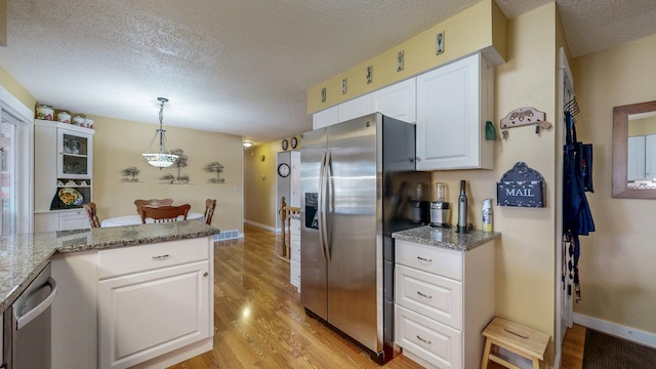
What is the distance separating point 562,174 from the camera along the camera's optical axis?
1715 millimetres

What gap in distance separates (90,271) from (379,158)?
182 centimetres

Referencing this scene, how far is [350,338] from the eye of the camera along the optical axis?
205cm

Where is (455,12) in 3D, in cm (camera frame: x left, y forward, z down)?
(-87, 179, -117)

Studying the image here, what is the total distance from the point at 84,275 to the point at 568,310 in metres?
3.46

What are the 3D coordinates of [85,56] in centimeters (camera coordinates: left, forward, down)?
(217, 236, -114)

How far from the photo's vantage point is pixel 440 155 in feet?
6.38

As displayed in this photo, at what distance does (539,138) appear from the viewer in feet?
5.59

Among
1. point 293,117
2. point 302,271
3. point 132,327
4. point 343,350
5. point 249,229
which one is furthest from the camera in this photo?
point 249,229

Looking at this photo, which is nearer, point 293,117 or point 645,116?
point 645,116

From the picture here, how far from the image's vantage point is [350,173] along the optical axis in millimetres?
1990

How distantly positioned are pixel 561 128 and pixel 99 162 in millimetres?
5962

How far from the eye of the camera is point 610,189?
2143 mm

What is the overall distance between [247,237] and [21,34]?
183 inches

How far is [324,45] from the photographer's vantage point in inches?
86.6

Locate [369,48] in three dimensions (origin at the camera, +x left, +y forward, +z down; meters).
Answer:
(-0.36, 2.25, -1.16)

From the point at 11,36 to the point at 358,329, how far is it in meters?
3.46

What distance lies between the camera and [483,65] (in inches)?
70.5

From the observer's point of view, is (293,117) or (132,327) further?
(293,117)

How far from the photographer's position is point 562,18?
5.91 feet

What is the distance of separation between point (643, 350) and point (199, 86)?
462 centimetres

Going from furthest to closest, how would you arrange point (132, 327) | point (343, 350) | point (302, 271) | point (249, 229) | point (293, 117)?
point (249, 229), point (293, 117), point (302, 271), point (343, 350), point (132, 327)

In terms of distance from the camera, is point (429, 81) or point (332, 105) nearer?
point (429, 81)
